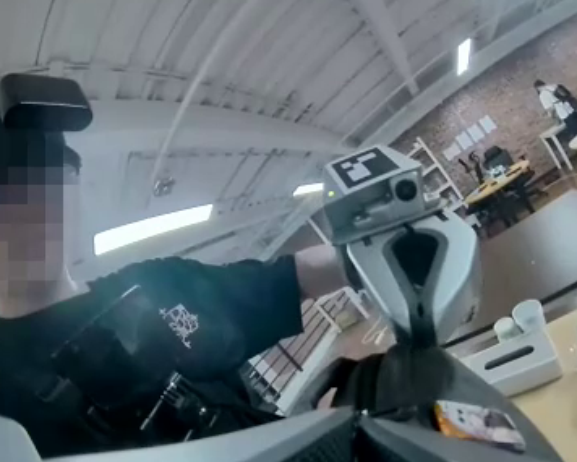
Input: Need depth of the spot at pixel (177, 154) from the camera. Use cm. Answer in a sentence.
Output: From the viewpoint of this photo, the spot at pixel (177, 154) is 255.8 centimetres away.
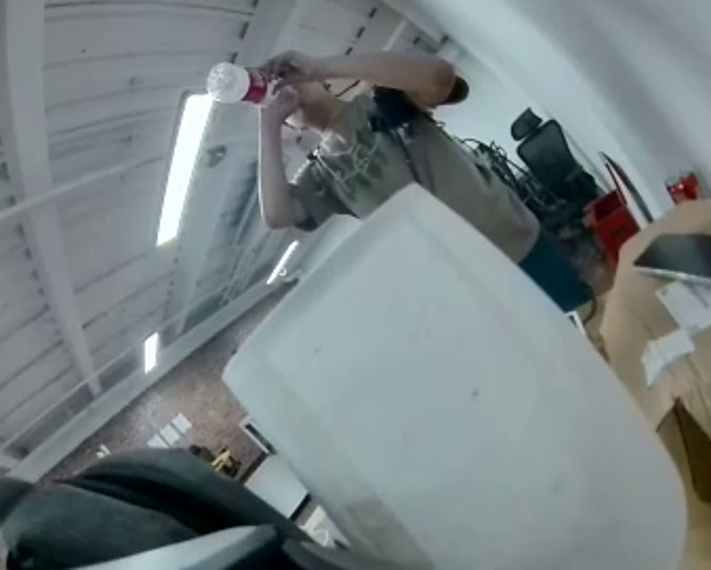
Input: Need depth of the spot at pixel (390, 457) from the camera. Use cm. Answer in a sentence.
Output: From the viewpoint of this photo, the spot at pixel (390, 457) is 7.6 centimetres away.
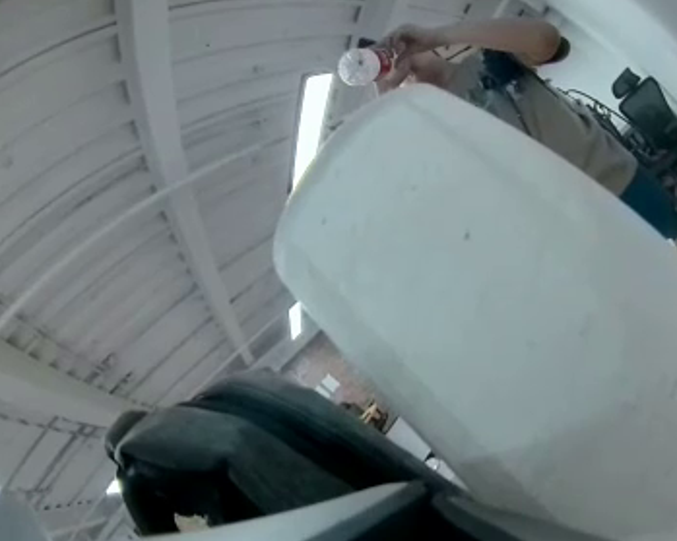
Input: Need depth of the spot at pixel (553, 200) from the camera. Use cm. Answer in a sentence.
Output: From the viewpoint of this photo, the spot at pixel (553, 200) is 6.4 centimetres away.
